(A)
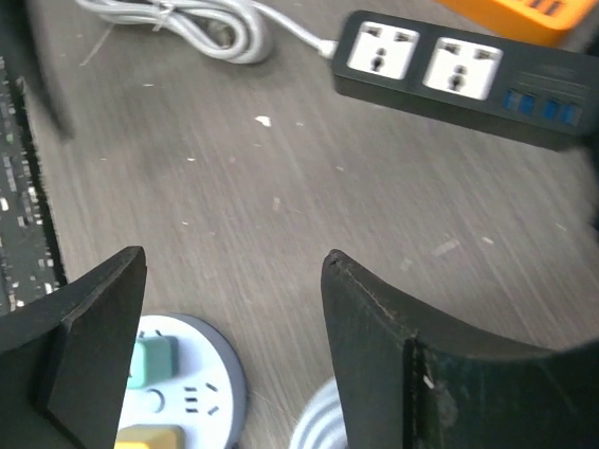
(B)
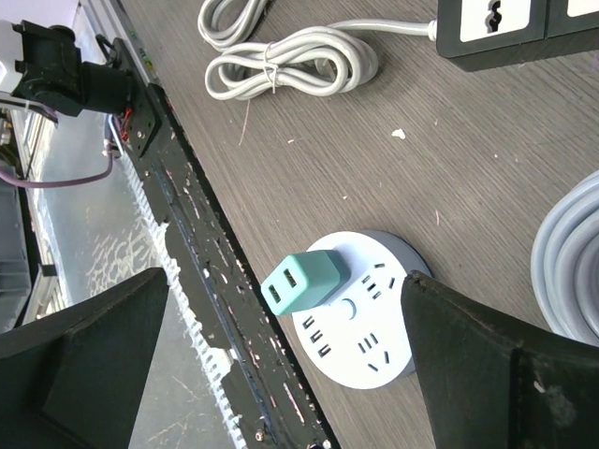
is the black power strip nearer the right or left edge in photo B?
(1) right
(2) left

1

